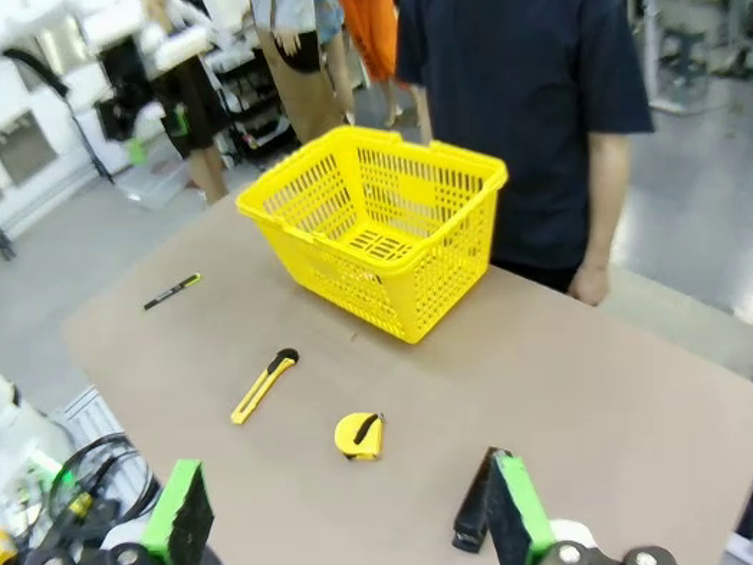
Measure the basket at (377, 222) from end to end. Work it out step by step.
Physical span ≈ 37.5 cm
Edges: (279, 164), (486, 267)
Span in pixels = √((486 − 279)² + (267 − 164)²) = 231 px
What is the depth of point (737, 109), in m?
2.525
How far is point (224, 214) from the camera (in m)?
1.168
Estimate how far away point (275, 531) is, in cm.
59.9
